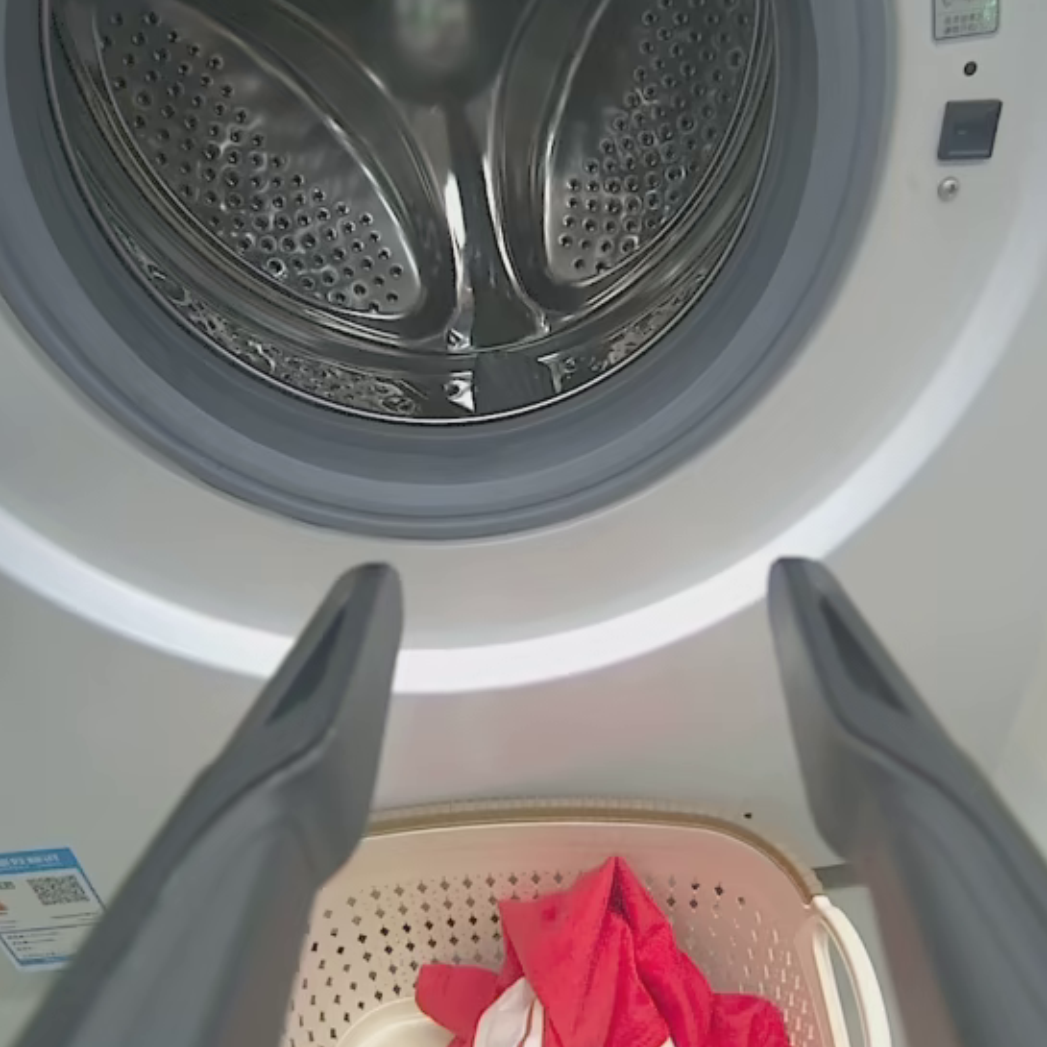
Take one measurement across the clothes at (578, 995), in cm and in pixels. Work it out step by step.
Real size ~ 16.3 cm
Endpoints: (417, 995), (761, 995)
Apparent size = 761 - 417 = 344 px
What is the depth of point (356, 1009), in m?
0.464
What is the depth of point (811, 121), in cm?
32.7
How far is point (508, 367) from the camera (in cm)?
38.9
